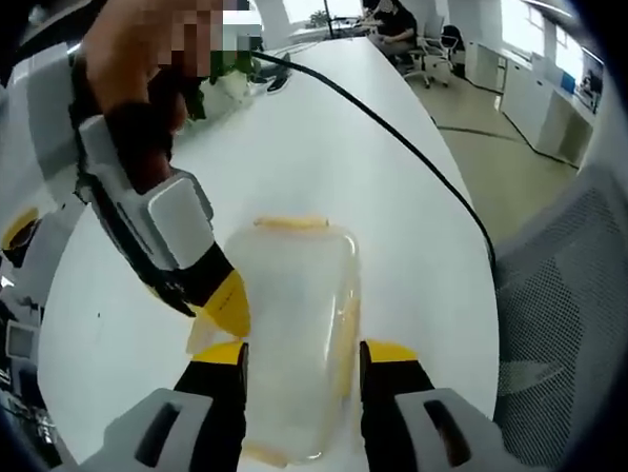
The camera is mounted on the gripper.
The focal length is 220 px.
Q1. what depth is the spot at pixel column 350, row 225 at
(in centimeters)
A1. approx. 25.3cm

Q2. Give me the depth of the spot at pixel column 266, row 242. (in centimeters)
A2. approx. 26.6cm

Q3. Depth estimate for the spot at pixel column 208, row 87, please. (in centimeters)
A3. approx. 44.5cm

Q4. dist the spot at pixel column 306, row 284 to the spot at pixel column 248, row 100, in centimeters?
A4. approx. 57.0cm

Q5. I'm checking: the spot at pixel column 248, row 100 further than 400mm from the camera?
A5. yes

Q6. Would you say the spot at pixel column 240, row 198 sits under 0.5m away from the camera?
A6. yes

